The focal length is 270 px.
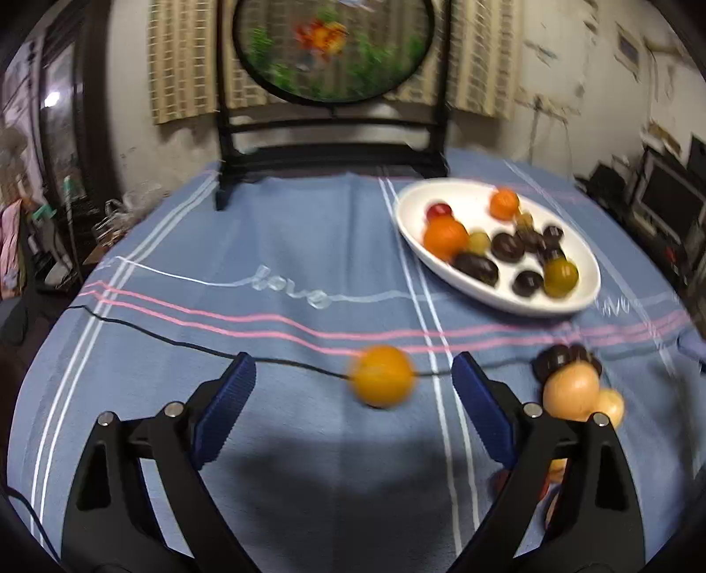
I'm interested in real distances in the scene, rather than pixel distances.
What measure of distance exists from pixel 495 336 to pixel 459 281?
56 millimetres

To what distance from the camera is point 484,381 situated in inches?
3.27

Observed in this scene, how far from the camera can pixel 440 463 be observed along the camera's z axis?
126 mm

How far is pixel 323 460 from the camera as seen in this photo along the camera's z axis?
0.126 metres

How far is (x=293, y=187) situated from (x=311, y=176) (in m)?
0.056

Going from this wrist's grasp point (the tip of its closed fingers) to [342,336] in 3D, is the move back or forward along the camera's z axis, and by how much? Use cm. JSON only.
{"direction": "forward", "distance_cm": 6.3}

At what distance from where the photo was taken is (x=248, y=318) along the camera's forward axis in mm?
197

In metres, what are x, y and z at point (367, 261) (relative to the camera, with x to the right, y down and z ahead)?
(0.014, -0.017, 0.256)

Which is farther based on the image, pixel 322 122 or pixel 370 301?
pixel 322 122

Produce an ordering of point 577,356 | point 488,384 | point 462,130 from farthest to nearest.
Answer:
point 462,130, point 577,356, point 488,384

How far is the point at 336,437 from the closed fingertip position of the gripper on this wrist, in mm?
58

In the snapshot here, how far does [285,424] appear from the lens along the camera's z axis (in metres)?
0.140

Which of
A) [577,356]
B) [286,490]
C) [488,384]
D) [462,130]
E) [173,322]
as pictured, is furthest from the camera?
[462,130]

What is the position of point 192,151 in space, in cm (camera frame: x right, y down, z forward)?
(-71.1, -56.6, 95.1)

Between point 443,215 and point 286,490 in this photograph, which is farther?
point 443,215

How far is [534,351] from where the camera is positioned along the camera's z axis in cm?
18.1

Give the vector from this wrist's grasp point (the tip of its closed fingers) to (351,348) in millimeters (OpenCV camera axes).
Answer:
(-1, 14, 56)

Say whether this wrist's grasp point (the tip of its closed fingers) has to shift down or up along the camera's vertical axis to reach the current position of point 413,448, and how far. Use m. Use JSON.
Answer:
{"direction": "down", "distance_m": 0.065}

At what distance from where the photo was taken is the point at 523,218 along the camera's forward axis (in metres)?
0.304

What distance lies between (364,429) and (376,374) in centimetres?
3.7

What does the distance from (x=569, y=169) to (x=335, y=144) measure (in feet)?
4.250

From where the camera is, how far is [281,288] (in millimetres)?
220

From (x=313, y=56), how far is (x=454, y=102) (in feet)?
2.256

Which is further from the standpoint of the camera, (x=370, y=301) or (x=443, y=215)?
(x=443, y=215)

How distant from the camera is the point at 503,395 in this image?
0.074 m

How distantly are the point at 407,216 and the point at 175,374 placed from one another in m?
0.267

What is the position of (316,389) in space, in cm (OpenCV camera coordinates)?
(-2.3, 6.9, 15.9)
